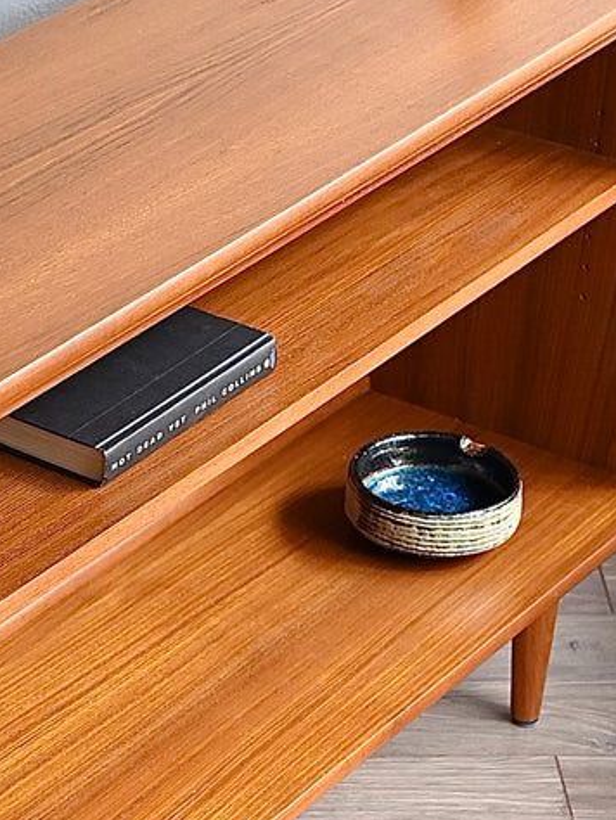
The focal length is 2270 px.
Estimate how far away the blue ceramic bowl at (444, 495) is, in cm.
235.4
